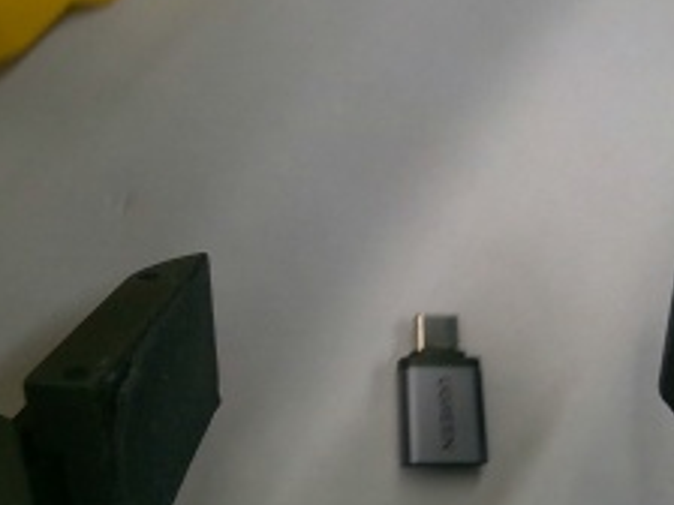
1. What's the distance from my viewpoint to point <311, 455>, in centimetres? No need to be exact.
11 centimetres
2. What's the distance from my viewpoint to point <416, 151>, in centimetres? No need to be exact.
14 centimetres
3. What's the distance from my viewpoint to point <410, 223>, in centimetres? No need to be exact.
13 centimetres
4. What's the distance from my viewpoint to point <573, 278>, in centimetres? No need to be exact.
13 centimetres
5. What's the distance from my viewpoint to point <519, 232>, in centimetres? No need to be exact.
13 centimetres
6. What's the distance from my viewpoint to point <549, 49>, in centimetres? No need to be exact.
15 centimetres
